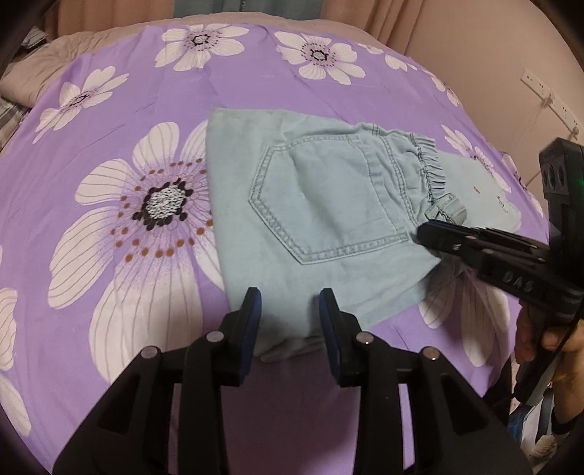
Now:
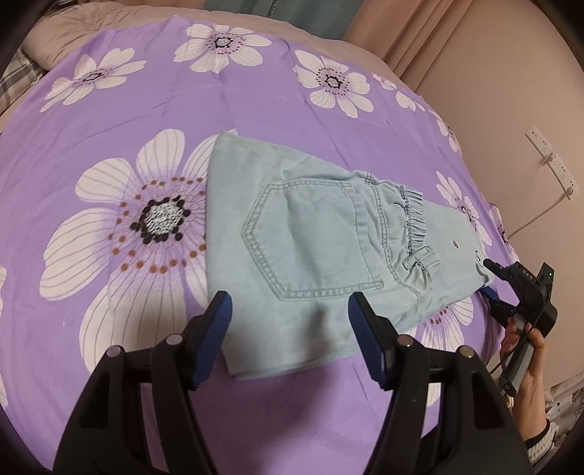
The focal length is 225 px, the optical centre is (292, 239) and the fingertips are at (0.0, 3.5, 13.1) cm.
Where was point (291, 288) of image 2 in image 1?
[312, 250]
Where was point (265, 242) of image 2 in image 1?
[275, 205]
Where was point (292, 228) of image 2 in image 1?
[303, 187]
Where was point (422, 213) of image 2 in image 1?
[437, 160]
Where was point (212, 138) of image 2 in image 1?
[206, 121]
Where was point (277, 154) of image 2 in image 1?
[275, 117]
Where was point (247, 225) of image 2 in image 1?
[253, 190]
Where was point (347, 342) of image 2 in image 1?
[383, 301]
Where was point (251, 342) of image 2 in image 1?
[274, 315]
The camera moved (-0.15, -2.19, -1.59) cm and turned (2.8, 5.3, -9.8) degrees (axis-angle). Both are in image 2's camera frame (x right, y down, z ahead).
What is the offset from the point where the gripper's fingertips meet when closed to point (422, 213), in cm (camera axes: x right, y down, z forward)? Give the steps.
Same point in image 1: (437, 160)
Lens distortion: too large to triangulate
Depth ≈ 21.9 cm
Right of the camera ≈ 14.4 cm
Down from the camera ≈ -2.9 cm
From the fingertips = (right, down, depth) - fingertips = (14.4, -2.9, 21.9) - (0.0, 3.5, 13.1) = (14.4, -6.4, 8.8) cm
Would closing now pinch that exact spot? no
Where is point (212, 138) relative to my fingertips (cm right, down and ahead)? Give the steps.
Same point in image 1: (206, 121)
Lens distortion: too large to triangulate
Depth ≈ 23.3 cm
Right of the camera ≈ -9.4 cm
Down from the camera ≈ -11.9 cm
From the fingertips = (right, down, depth) - fingertips = (-9.4, -11.9, 23.3) - (0.0, 3.5, 13.1) = (-9.4, -15.4, 10.2) cm
Would closing now pinch that exact spot? no
